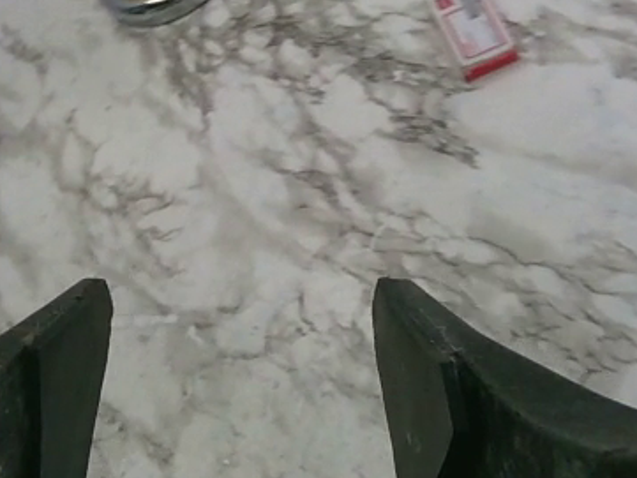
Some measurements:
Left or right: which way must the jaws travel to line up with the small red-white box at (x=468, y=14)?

right

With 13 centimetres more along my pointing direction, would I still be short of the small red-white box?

yes

